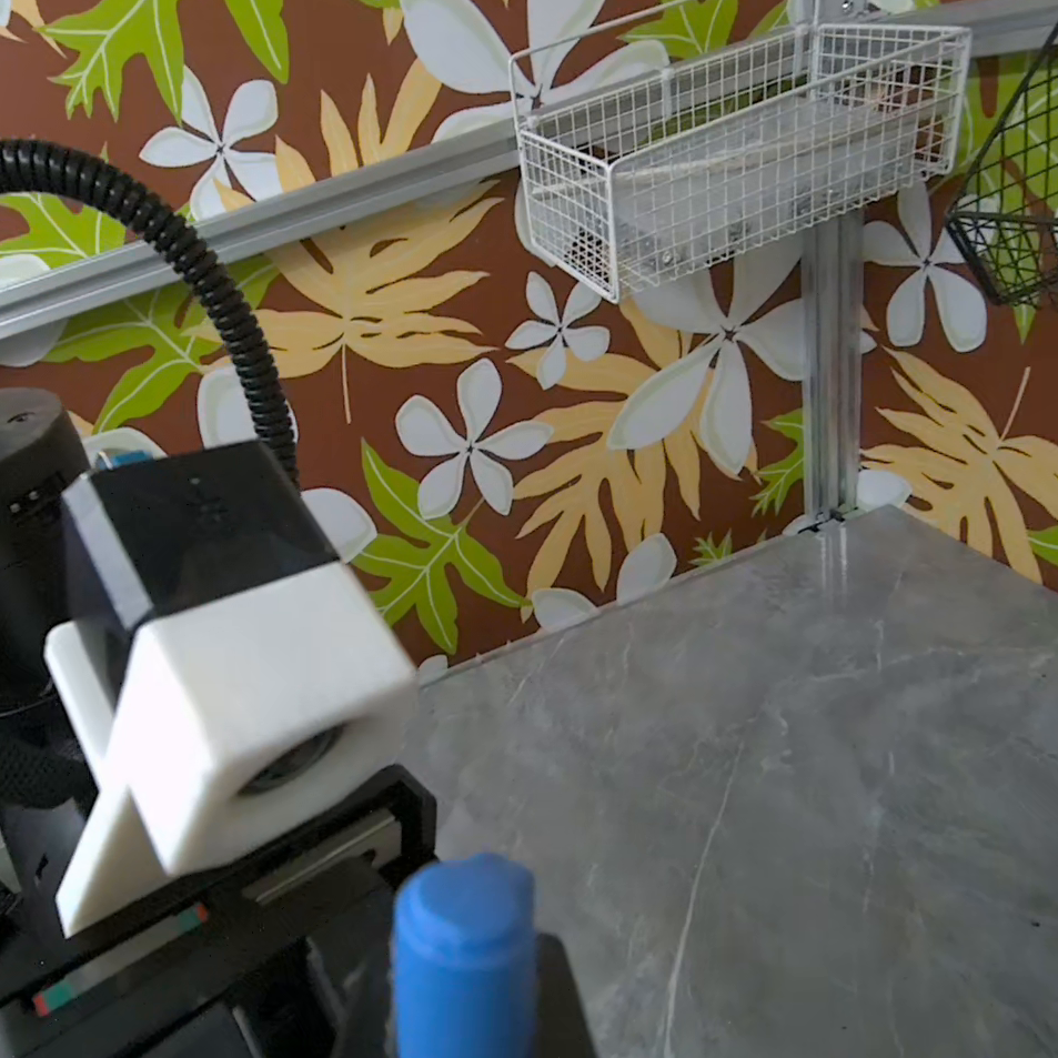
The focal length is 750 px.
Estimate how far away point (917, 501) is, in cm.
71.6
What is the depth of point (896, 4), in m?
0.558
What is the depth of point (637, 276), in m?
0.491
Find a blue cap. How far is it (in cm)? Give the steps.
Position in the image: (463, 907)
Edge pixels: (394, 994), (536, 990)
Apparent span = √((536 - 394)² + (994 - 990)²) = 142 px
Actual span ≈ 1.3 cm
Distance from the camera = focal length · actual span / apparent span = 750 · 1.3 / 142 = 6.9 cm
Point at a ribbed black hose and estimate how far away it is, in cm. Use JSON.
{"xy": [4, 175], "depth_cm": 15.2}
